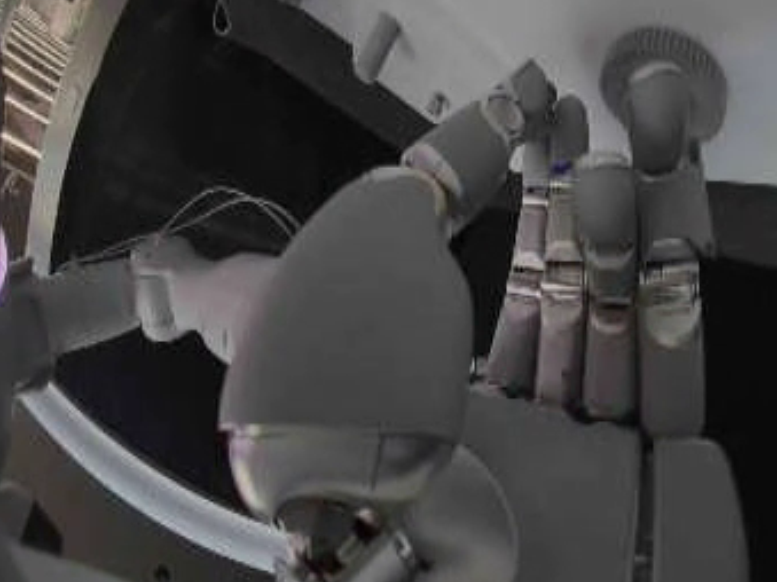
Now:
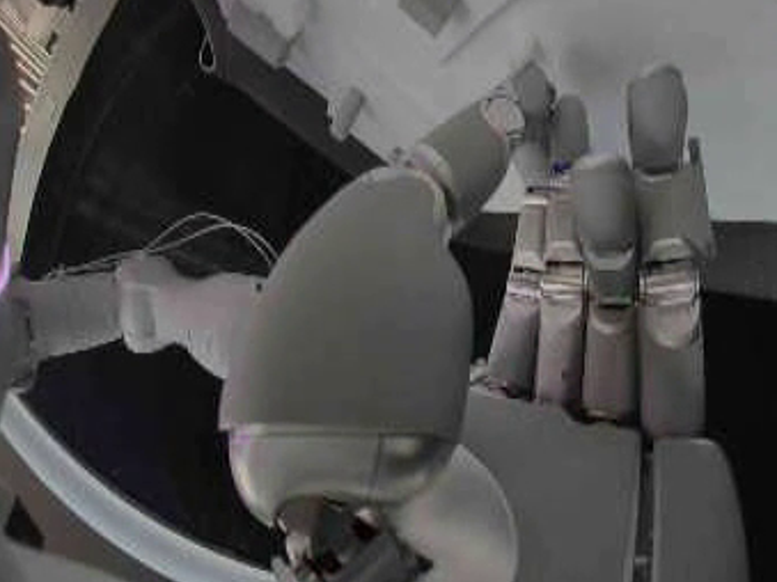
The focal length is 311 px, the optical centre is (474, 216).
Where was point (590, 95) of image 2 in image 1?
[732, 8]
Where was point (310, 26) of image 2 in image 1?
out of view
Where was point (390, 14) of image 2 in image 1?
out of view
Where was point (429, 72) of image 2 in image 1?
out of view
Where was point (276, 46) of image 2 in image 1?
out of view
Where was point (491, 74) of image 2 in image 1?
out of view
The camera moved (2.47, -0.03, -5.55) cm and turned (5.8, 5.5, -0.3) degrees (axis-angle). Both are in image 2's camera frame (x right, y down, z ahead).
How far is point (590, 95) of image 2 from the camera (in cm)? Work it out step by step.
Match in image 1: (732, 8)
Lens distortion: too large to triangulate
Depth by eye ~ 14.7 cm
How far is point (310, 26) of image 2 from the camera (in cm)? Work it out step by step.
Match in image 1: out of view, so can't triangulate
Depth by eye ~ 21.3 cm
